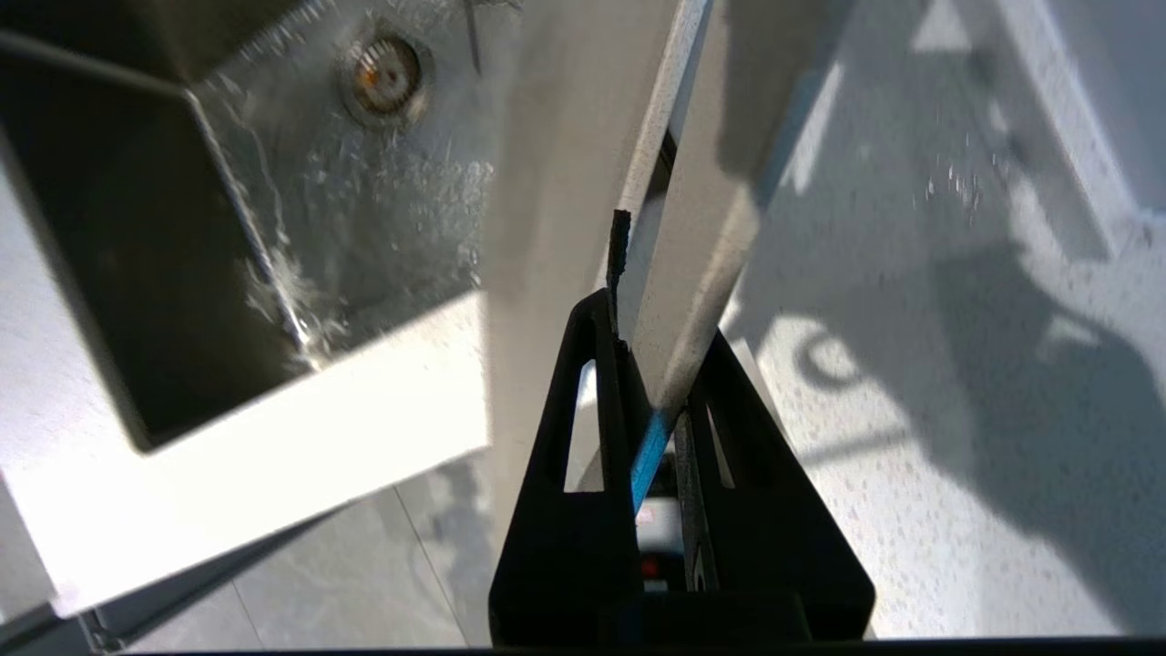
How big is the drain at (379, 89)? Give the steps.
Real size ≈ 10.7 cm
Endpoints: (361, 122), (407, 42)
Apparent size = sqrt((407 - 361)^2 + (122 - 42)^2) = 92 px
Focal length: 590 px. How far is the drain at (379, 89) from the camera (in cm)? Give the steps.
Distance from the camera = focal length * real size / apparent size = 590 * 10.7 / 92 = 68.6 cm
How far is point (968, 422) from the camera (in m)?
0.332
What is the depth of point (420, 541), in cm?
127.8
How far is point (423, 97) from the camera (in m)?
0.677
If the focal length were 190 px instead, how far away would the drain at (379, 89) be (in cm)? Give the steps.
Distance from the camera = focal length * real size / apparent size = 190 * 10.7 / 92 = 22.1 cm
